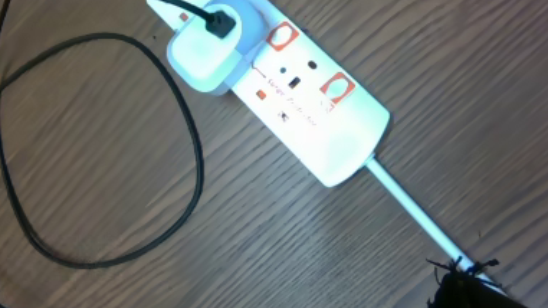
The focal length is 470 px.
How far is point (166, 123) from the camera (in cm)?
38.2
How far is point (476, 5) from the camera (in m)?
0.312
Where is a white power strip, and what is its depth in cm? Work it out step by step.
Location: (292, 84)
Edge pixels: (290, 149), (353, 78)
Apparent size = sqrt((353 - 290)**2 + (149 - 78)**2) = 95 px
Physical size ~ 6.4 cm
Depth = focal length * physical size / apparent size = 470 * 6.4 / 95 = 31.7 cm
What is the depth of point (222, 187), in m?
0.362
